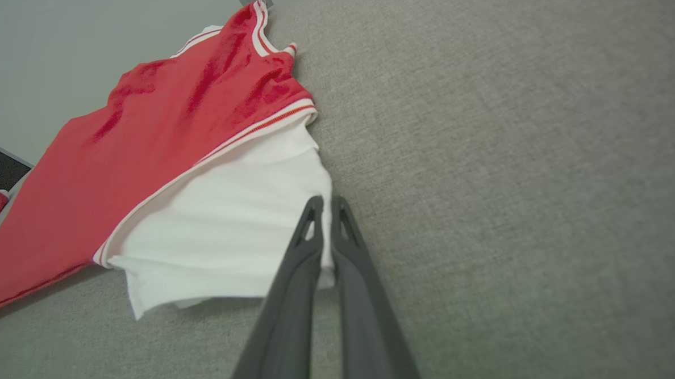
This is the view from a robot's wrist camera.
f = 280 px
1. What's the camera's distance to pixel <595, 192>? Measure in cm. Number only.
9.5
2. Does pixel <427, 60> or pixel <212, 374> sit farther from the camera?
pixel <427, 60>
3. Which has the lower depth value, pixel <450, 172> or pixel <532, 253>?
pixel <532, 253>
